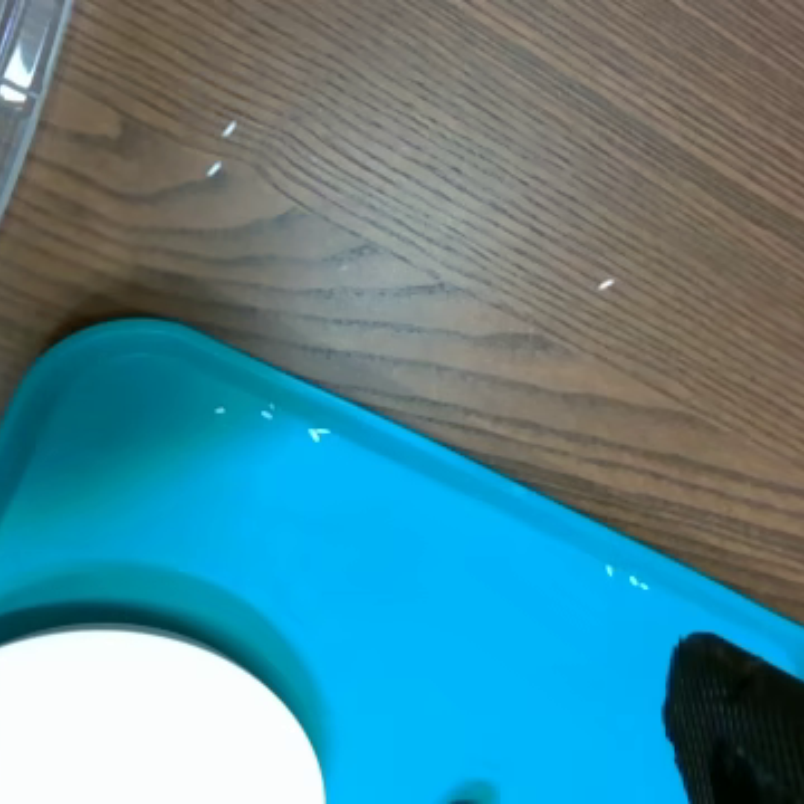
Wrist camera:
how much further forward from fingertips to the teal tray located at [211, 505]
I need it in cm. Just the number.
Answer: 17.0
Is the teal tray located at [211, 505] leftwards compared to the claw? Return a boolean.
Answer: True
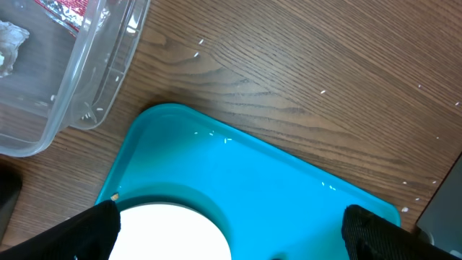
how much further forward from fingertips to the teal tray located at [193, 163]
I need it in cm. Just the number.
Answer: 16.9
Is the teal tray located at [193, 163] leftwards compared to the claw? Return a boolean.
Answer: True
